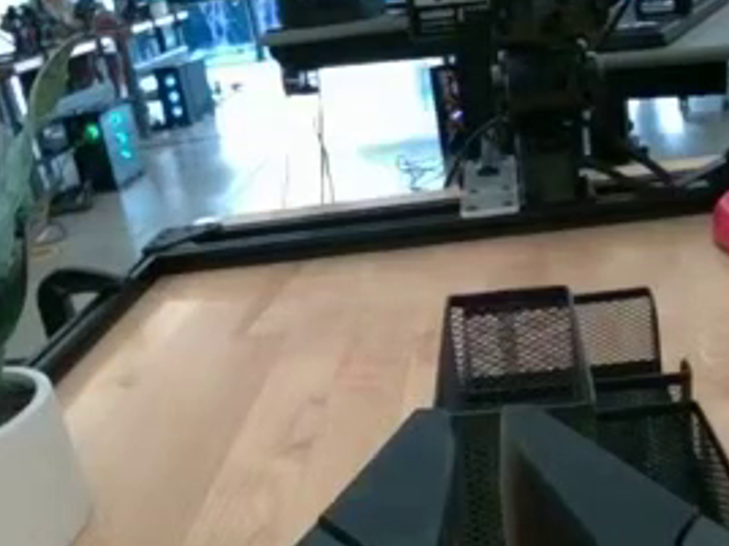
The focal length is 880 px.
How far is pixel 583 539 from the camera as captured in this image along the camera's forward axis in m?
0.073

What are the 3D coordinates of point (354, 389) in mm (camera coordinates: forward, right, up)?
(532, -5, -71)

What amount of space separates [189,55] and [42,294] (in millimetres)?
4661

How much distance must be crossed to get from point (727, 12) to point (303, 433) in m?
1.088

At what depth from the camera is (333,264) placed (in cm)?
74.5

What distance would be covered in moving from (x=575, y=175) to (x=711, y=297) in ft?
0.656

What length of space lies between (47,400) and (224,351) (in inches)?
7.71

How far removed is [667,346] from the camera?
0.516m

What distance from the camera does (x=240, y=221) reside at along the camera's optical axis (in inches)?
33.95

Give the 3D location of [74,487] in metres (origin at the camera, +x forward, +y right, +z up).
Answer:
(0.440, -0.144, -0.107)

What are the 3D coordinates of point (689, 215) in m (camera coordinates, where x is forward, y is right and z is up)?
(0.712, 0.265, 0.047)

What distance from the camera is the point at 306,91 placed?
1.443m

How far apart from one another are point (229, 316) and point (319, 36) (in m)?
0.770

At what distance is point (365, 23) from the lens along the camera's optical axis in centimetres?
130.6

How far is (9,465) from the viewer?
1.317 feet

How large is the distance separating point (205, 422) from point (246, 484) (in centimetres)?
8.2

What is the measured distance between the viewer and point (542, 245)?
2.307 ft

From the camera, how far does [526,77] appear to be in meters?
0.704
